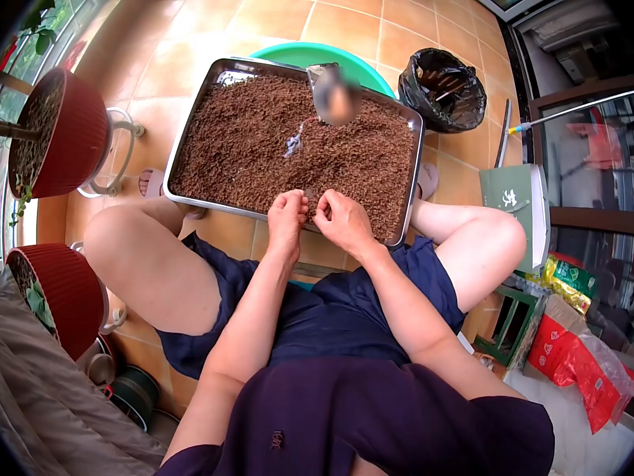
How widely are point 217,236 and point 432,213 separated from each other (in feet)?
1.984

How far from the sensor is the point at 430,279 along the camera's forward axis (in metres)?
0.412

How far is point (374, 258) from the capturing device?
1.299 ft

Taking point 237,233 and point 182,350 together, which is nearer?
point 182,350

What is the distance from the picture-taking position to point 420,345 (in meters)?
0.343

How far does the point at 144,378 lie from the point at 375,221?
98.5 cm

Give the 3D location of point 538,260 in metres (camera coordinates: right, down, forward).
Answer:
(0.890, 0.081, 0.675)

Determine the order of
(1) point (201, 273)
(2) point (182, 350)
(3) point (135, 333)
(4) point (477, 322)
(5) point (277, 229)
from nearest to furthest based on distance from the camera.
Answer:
(2) point (182, 350), (1) point (201, 273), (5) point (277, 229), (3) point (135, 333), (4) point (477, 322)

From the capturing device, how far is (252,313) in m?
0.351

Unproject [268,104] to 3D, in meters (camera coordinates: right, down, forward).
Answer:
(-0.114, -0.313, 0.503)

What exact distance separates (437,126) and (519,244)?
0.399 metres

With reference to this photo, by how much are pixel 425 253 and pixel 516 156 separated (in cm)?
106.3

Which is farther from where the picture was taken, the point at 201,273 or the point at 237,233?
the point at 237,233

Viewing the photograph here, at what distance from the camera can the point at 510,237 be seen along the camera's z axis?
34.0 centimetres

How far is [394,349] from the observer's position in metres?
0.355

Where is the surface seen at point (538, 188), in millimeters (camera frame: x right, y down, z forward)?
(853, -200, 634)

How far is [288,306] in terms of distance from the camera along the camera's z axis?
16.89 inches

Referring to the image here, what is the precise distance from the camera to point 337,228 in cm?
41.9

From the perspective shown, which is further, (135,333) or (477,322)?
(477,322)

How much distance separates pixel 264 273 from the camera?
381 millimetres

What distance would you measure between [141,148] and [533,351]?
5.306 ft

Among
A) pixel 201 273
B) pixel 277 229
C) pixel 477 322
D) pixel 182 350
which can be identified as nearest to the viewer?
pixel 182 350

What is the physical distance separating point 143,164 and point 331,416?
846 millimetres
